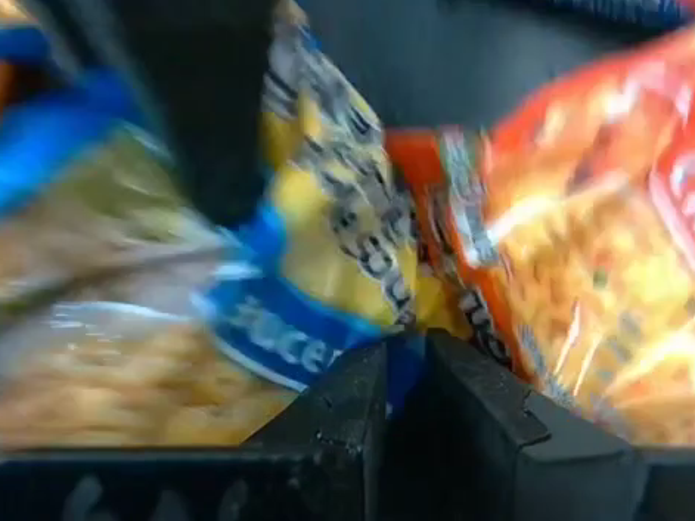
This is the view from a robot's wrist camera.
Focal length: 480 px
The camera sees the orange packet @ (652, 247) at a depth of 0.09 meters.
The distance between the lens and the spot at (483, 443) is 0.07 meters.
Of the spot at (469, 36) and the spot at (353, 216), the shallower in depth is the spot at (353, 216).
